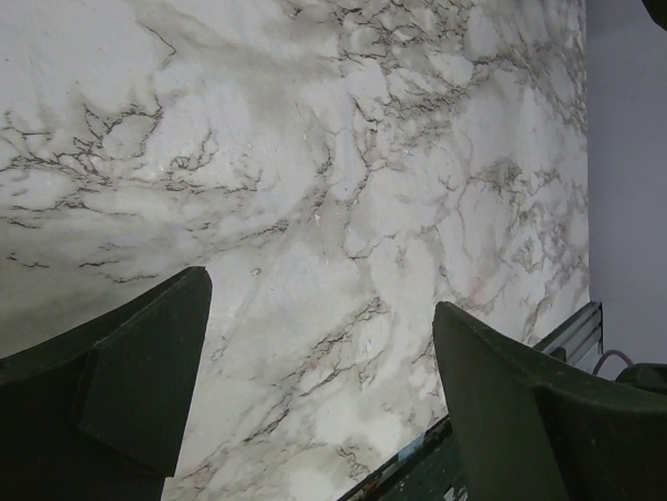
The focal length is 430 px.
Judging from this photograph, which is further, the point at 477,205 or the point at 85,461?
the point at 477,205

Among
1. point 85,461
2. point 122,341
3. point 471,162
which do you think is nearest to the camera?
point 85,461

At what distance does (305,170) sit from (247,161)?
0.128 ft

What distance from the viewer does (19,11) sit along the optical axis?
0.476ft

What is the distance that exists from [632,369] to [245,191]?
0.475 meters

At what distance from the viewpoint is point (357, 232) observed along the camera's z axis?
10.81 inches

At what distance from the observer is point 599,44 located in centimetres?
68.1

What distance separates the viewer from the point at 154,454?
101mm

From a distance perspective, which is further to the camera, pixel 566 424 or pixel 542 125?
pixel 542 125

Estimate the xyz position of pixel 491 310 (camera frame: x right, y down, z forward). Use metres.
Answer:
(0.156, 0.060, 0.425)

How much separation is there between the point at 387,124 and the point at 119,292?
204 millimetres

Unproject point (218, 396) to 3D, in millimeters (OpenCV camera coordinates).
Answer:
(-54, 69, 202)

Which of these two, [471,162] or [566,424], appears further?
[471,162]

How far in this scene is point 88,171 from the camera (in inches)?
6.32

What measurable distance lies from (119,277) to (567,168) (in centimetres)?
61.8

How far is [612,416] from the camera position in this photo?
0.062 metres

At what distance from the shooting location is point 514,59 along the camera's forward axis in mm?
461

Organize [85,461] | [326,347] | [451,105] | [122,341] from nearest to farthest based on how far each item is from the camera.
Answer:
[85,461] < [122,341] < [326,347] < [451,105]

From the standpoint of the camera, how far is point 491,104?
1.372 ft

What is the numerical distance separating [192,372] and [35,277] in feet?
0.223

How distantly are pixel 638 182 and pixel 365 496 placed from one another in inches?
25.48

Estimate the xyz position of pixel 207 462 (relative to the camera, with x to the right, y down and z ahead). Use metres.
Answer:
(-0.058, 0.099, 0.198)

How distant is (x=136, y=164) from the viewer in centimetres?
17.3
